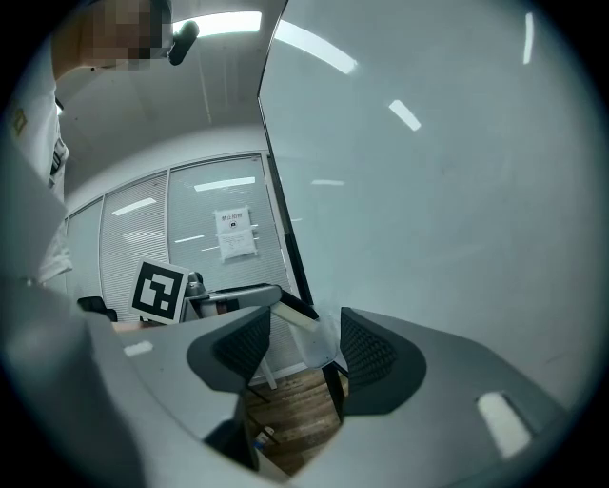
Depth ordering question: pixel [349, 244] in front of pixel [398, 283] relative to the camera? Reply YES or NO. NO
Does pixel [249, 219] sit beyond the 0.5 meters mark from the camera? Reply YES or NO. YES
Which object has the greater depth, pixel [311, 108] or pixel [210, 206]? Reply in plain English. That would be pixel [210, 206].
Pixel [432, 293] to pixel [398, 283], how far? Reply in plain English. Approximately 0.033 meters.
How far away does pixel [375, 172] sit from the point where this was shot? Reply in plain English. Approximately 0.116 meters.
distance from camera to pixel [432, 293]? Reply in plain English. It's about 0.088 meters away.
how far pixel [311, 108] from pixel [349, 244]
Reply in plain English. roughly 0.201 meters
